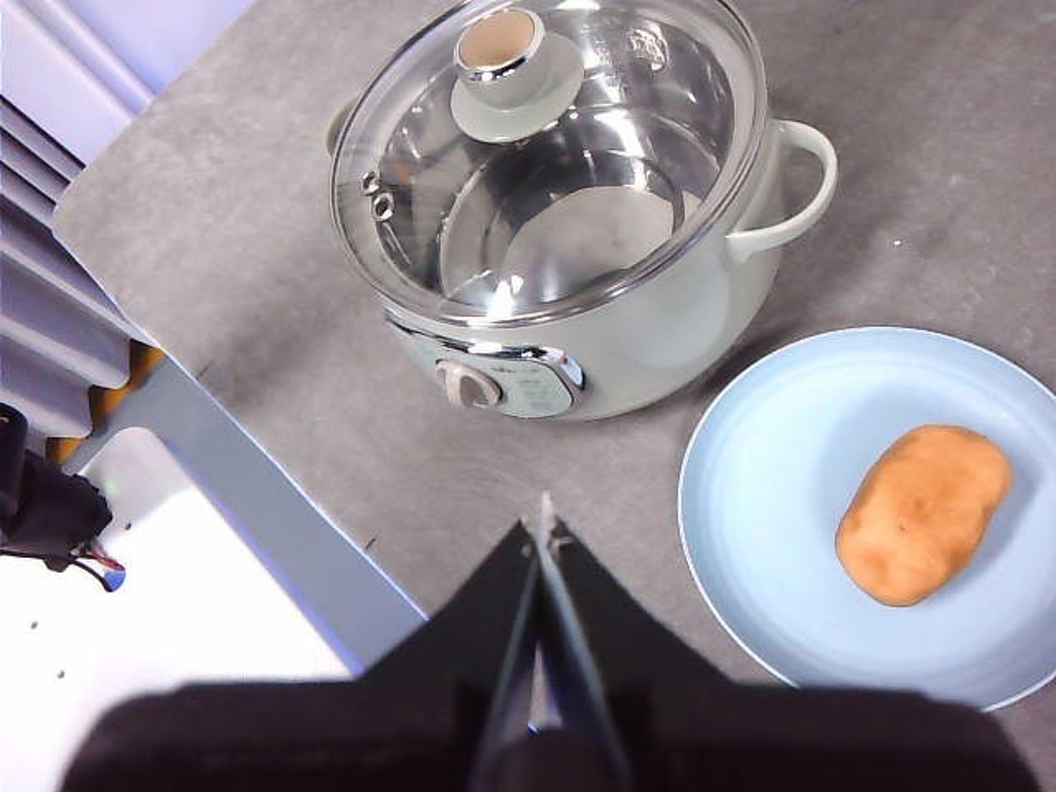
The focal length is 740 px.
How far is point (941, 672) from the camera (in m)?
0.350
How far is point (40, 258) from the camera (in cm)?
142.5
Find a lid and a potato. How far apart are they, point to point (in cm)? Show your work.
Lid: pixel (558, 193), depth ≈ 51.6 cm
Potato: pixel (918, 515), depth ≈ 33.4 cm
Difference in the image plane ≈ 24.9 cm
Depth difference = 51.6 - 33.4 = 18.2 cm
Straight-line distance = √(difference in the image plane² + depth difference²) = √(24.9² + 18.2²) = 30.8 cm
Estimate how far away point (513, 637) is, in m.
0.092
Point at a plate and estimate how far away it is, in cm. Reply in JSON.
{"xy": [782, 449], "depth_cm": 41.6}
